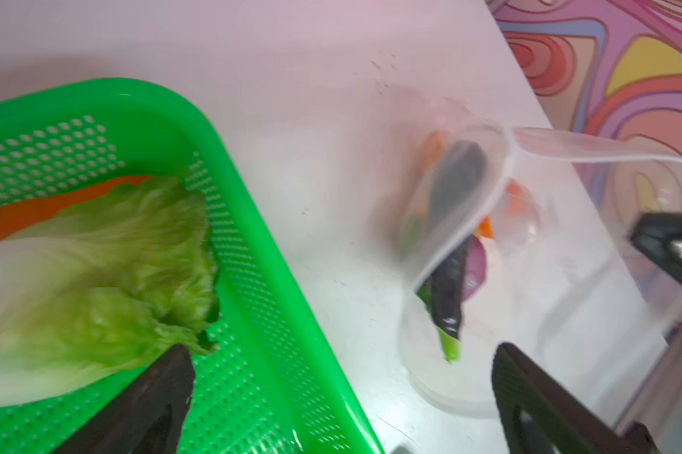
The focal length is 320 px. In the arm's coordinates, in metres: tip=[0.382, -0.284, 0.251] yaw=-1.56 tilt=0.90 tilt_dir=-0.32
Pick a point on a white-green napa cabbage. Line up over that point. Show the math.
White-green napa cabbage: pixel (63, 305)
Spot straight below the gripper: (244, 333)
Offset right in the image ~ -0.112 m
Offset up in the image ~ 0.020 m
Image right, in the arm's axes = (cos(yaw), sin(yaw)) = (cos(-1.56), sin(-1.56)) = (0.011, -1.000)
Image up, in the arm's axes = (-sin(yaw), cos(yaw)) = (1.000, 0.011)
Move = offset right * image right + offset up * image up = -0.112 * (0.011, -1.000) + 0.020 * (1.000, 0.011) = (0.019, 0.112) m
New position = tip + move = (0.382, -0.284) + (0.019, 0.112) = (0.401, -0.172) m
Length of the move = sqrt(0.019**2 + 0.112**2) = 0.114 m
Lined up already (within 0.02 m)? 0.114 >= 0.02, so no
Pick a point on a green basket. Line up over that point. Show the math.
Green basket: pixel (277, 416)
Spot straight below the gripper: (244, 333)
Offset right in the image ~ 0.035 m
Offset up in the image ~ -0.065 m
Image right, in the arm's axes = (cos(yaw), sin(yaw)) = (cos(-1.56), sin(-1.56)) = (0.011, -1.000)
Image up, in the arm's axes = (-sin(yaw), cos(yaw)) = (1.000, 0.011)
Move = offset right * image right + offset up * image up = 0.035 * (0.011, -1.000) + (-0.065) * (1.000, 0.011) = (-0.065, -0.036) m
New position = tip + move = (0.382, -0.284) + (-0.065, -0.036) = (0.317, -0.320) m
Length of the move = sqrt((-0.065)**2 + (-0.036)**2) = 0.074 m
Lined up already (within 0.02 m)? 0.074 >= 0.02, so no
